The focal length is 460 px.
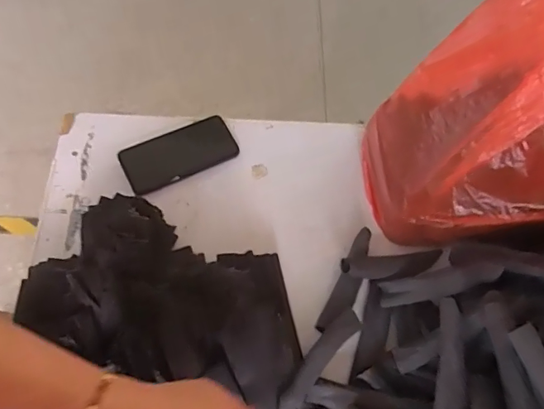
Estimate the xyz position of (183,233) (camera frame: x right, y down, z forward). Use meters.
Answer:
(-0.124, 0.040, 0.648)

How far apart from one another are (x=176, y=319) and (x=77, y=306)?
0.127 m

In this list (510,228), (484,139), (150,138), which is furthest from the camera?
(150,138)

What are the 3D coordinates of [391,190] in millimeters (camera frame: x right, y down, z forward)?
(151, -18, 583)

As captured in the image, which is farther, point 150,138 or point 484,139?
point 150,138

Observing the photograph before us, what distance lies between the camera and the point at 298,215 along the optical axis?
0.668 metres

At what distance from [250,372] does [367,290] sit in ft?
0.639

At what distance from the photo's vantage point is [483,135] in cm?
47.3

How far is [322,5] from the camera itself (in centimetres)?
216.5

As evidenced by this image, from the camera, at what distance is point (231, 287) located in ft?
1.781

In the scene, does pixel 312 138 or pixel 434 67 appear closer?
pixel 434 67

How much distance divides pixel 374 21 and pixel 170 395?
210.6 centimetres

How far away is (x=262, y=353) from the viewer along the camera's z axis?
1.738ft

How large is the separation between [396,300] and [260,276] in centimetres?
17.7

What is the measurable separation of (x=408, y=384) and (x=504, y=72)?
365 millimetres

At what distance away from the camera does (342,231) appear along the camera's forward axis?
65.6 centimetres

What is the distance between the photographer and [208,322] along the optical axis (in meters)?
0.516

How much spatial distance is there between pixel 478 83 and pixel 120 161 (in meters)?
0.487

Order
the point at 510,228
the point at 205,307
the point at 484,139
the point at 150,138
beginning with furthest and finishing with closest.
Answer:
the point at 150,138, the point at 510,228, the point at 205,307, the point at 484,139

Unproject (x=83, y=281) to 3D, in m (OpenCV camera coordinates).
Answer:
(-0.216, 0.088, 0.530)

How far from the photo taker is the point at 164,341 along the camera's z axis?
0.494m

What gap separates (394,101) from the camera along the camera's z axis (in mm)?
610
